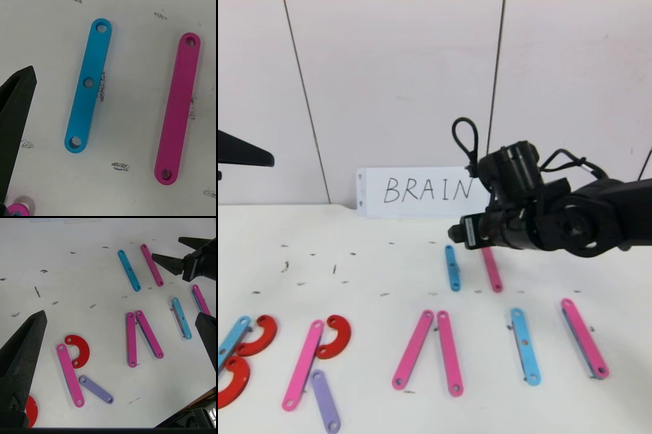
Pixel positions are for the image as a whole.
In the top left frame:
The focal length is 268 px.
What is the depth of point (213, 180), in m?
0.215
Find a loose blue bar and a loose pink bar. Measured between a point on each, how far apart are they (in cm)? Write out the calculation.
Loose blue bar: at (88, 84), depth ≈ 23.0 cm
Loose pink bar: at (178, 108), depth ≈ 22.0 cm
Gap across the image ≈ 7.8 cm
Depth gap = 23.0 − 22.0 = 1.0 cm
Distance = √(gap across the image² + depth gap²) = √(7.8² + 1.0²) = 7.9 cm
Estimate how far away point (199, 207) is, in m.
0.212
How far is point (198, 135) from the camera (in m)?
0.222
